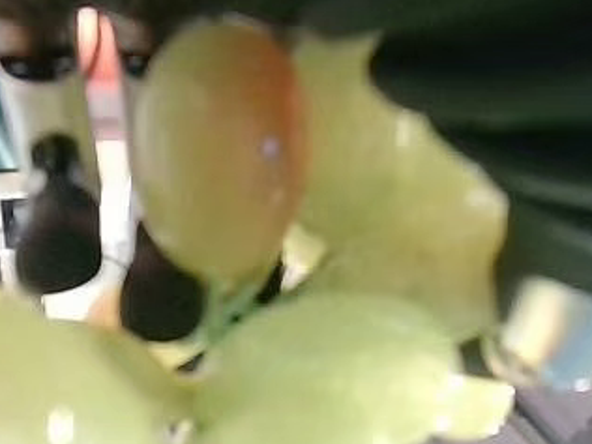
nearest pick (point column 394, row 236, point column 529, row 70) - Point column 529, row 70
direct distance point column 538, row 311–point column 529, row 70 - 30 mm
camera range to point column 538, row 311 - 67 mm
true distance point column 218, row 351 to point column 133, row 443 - 16 mm
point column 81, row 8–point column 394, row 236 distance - 47 mm
